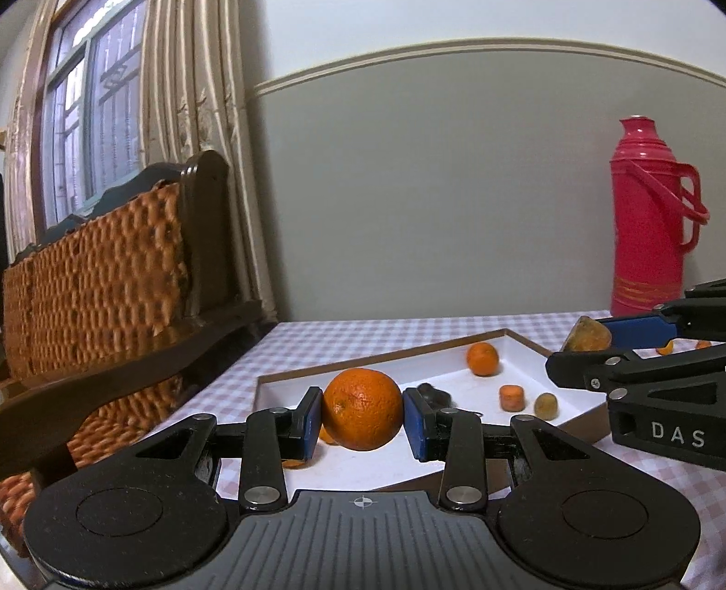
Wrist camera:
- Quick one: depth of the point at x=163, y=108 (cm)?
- The depth is 65.1 cm.
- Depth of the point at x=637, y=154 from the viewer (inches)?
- It's about 15.5 in away.
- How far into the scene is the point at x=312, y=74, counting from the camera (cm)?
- 63.4 cm from the camera.
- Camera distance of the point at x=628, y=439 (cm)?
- I'd say 8.8 cm.
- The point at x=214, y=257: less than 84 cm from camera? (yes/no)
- yes
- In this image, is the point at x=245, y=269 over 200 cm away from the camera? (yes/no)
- no
